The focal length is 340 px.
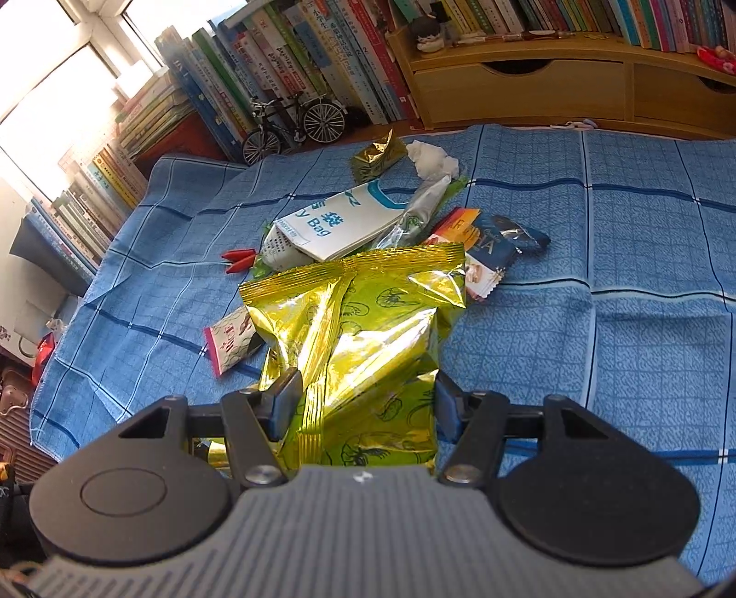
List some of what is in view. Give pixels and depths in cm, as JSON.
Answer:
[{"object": "blue-and-orange snack packet", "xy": [492, 247], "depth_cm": 21.4}, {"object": "large yellow-green snack bag", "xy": [363, 332], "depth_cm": 14.0}, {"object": "model bicycle", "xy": [293, 122], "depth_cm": 46.4}, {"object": "white printed bag", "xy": [340, 221], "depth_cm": 27.4}, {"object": "crumpled gold wrapper", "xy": [380, 155], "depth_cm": 33.9}]

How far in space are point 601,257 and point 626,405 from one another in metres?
0.104

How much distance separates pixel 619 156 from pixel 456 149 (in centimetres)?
16.8

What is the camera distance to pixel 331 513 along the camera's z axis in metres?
0.047

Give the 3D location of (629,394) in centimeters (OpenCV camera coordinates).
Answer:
(14.8, 5.6, 14.5)

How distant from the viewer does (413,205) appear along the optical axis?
25.0cm

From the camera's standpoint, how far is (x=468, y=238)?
0.220 m

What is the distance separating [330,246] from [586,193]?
0.212 m

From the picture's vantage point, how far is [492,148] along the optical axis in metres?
0.298

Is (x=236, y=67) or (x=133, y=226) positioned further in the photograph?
(x=133, y=226)

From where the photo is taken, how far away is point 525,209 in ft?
0.809

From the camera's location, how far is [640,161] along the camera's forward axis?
0.220 metres

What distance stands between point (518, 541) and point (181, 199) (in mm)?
631

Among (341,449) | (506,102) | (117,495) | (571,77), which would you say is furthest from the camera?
(506,102)

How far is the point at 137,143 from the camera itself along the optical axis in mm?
532

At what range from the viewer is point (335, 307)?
0.512 feet

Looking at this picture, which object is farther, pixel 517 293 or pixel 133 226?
pixel 133 226

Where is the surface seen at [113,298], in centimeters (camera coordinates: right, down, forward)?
(-41.3, 0.7, 45.4)
